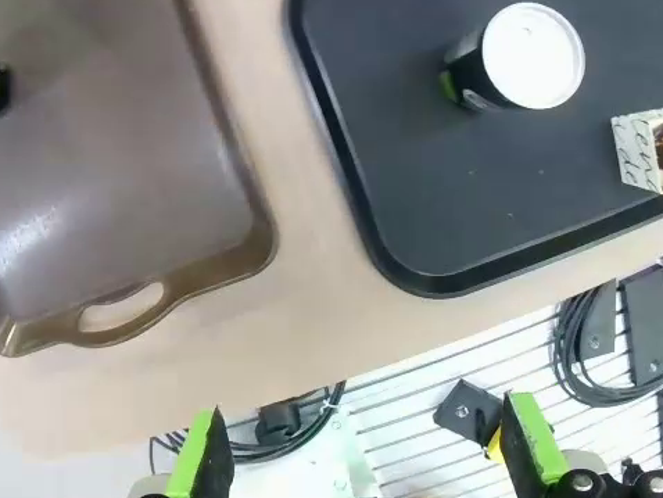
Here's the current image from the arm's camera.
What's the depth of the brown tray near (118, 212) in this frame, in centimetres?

About 35.3cm.

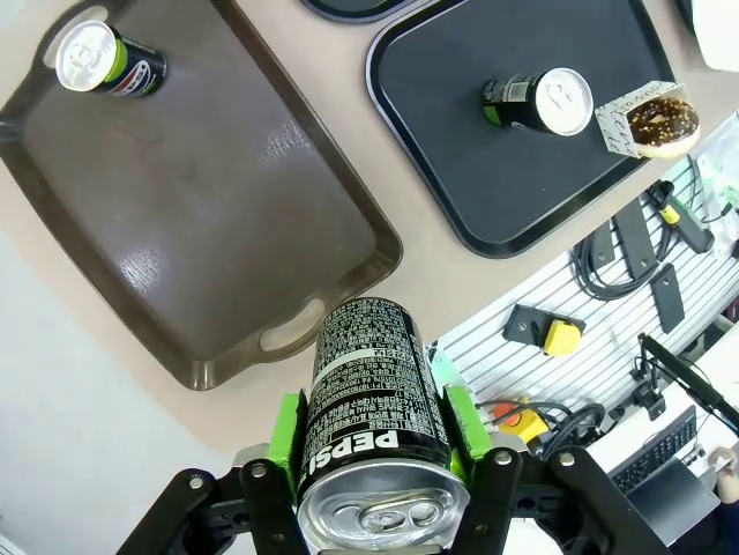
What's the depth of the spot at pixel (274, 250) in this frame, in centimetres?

About 40.2cm.

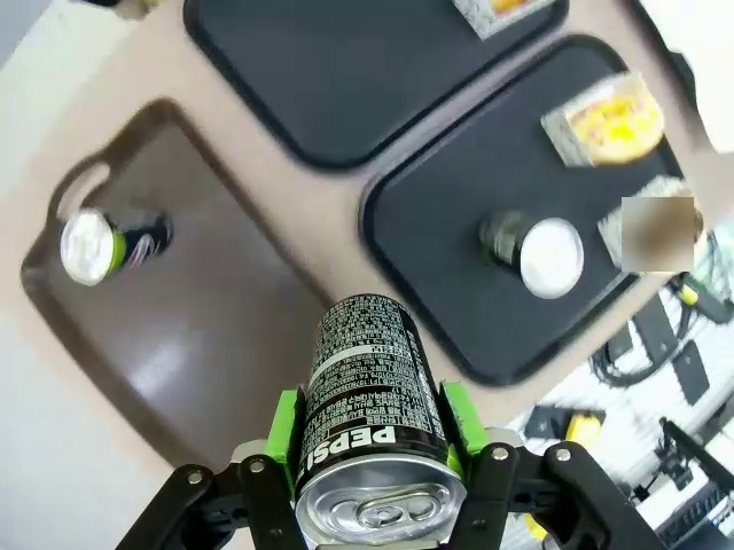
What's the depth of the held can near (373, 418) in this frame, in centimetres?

About 10.5cm.

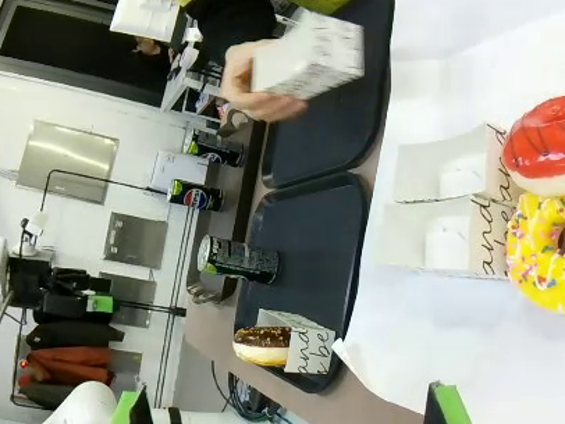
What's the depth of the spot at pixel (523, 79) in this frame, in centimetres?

About 35.4cm.

